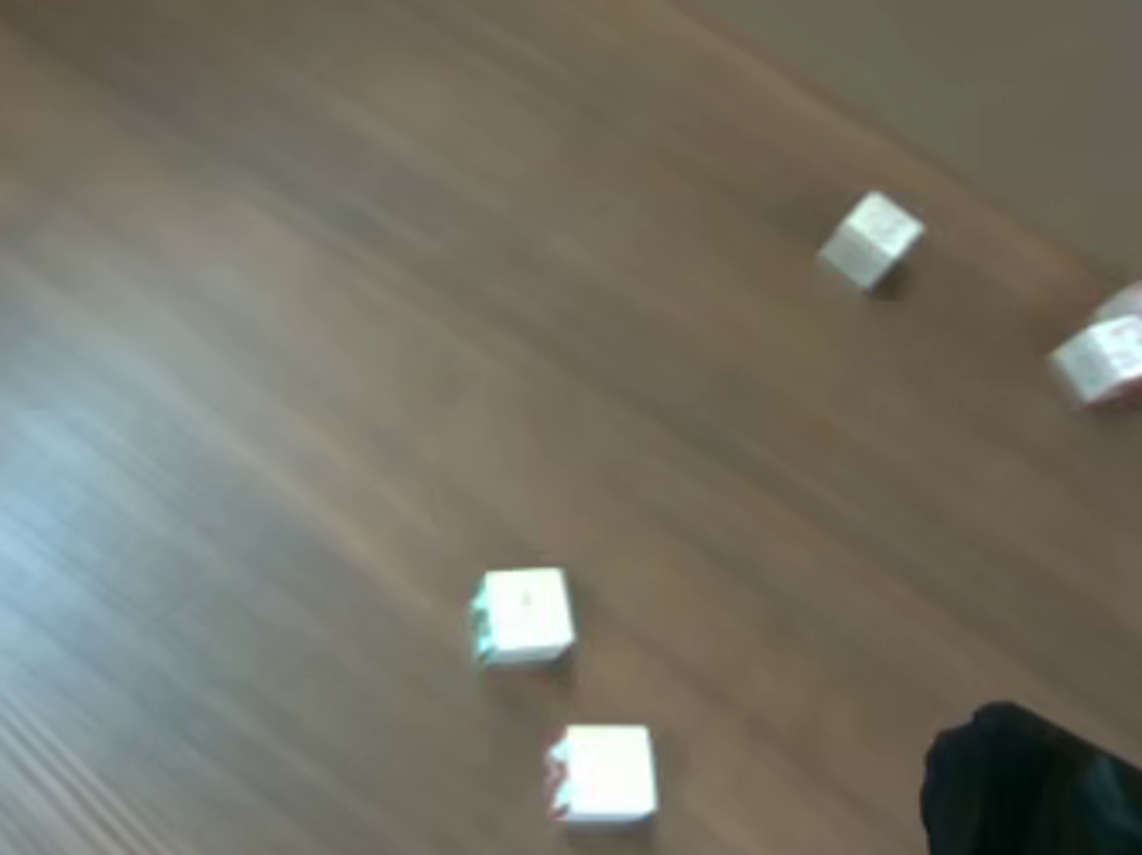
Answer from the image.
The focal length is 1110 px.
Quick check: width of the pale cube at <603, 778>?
38 millimetres.

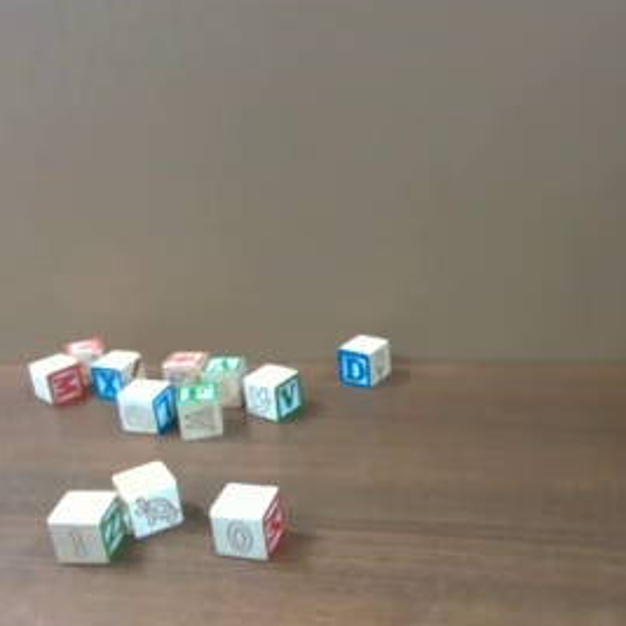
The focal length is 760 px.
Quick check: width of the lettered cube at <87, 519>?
38 millimetres.

